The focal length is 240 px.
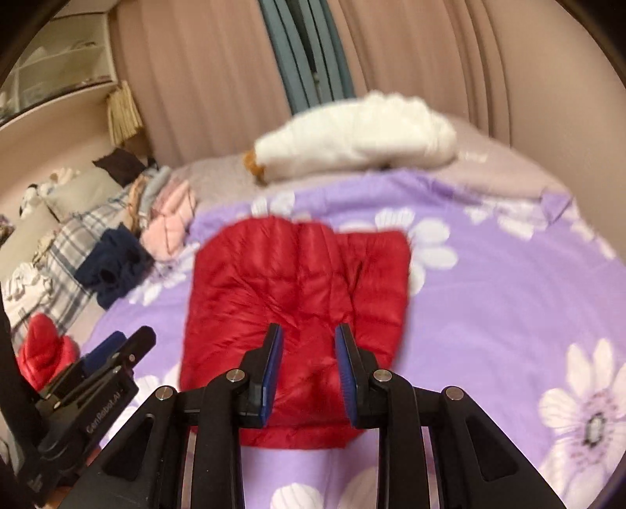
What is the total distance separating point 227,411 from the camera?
6.1cm

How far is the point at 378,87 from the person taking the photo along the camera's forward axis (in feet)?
3.054

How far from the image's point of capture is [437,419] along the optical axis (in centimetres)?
6.4

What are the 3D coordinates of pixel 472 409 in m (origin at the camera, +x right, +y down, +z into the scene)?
(0.053, 0.047, 0.058)

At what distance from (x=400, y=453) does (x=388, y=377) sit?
0.033 metres

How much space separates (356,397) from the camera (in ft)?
0.232

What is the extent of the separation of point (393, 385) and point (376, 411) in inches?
0.45

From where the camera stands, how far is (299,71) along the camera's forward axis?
900mm

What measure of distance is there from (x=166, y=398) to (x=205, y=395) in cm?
1.6

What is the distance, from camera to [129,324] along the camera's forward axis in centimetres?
44.5

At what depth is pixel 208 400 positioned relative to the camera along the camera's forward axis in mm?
64

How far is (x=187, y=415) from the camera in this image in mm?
64

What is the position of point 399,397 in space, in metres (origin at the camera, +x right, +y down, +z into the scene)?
(0.028, 0.041, 0.066)

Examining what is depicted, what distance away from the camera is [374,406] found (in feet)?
0.222

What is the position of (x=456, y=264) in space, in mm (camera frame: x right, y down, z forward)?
(216, -6, 321)

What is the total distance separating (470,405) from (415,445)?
29 millimetres
